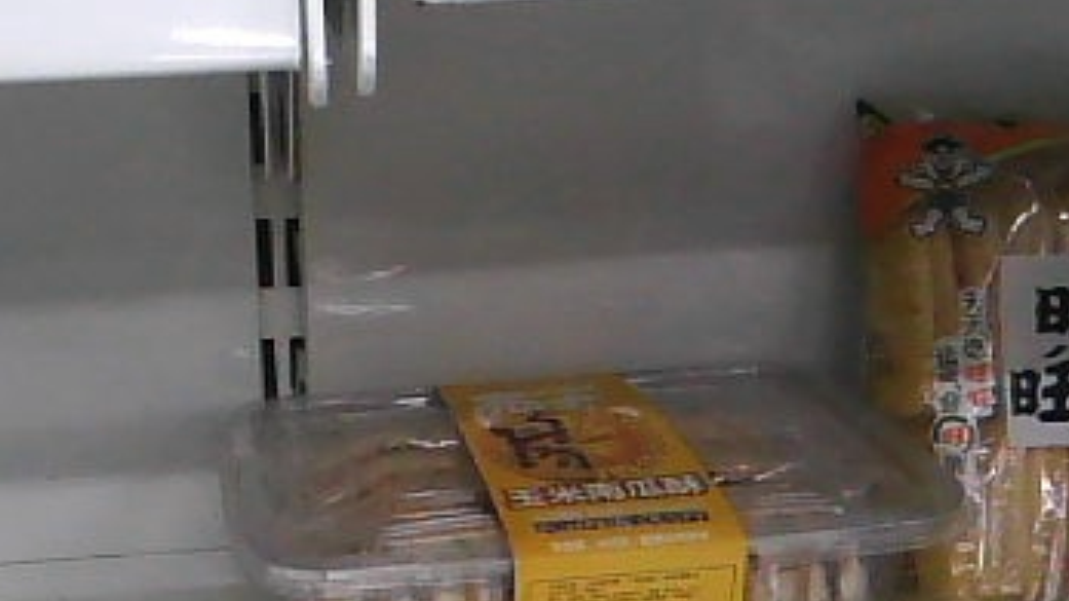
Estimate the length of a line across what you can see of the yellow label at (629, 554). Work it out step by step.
True size ≈ 7.3 cm
Edges: (514, 577), (744, 533)
Size in the image = sqrt((744 - 514)^2 + (577 - 533)^2) = 234 px
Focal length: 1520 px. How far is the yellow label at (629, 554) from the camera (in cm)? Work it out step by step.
Distance = focal length * true size / size in the image = 1520 * 7.3 / 234 = 47.4 cm
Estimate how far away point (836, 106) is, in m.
0.593
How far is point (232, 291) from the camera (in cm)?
59.6
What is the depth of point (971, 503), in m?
0.554
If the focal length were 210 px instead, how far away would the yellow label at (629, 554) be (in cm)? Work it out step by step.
Distance = focal length * true size / size in the image = 210 * 7.3 / 234 = 6.6 cm
